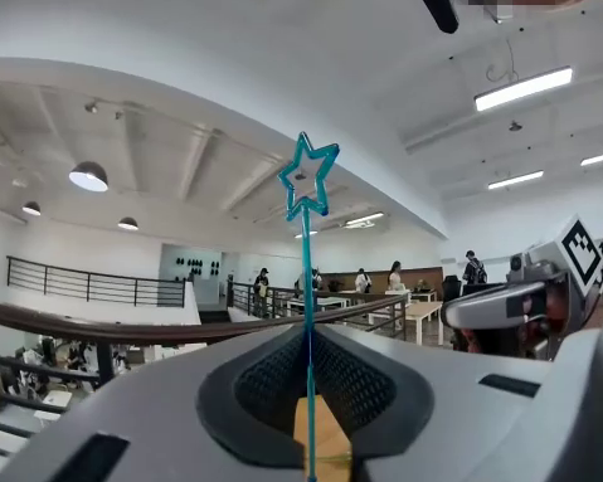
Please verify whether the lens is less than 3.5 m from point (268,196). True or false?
false
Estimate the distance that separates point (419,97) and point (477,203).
Around 3.43 m.
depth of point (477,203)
Its depth is about 3.62 m.
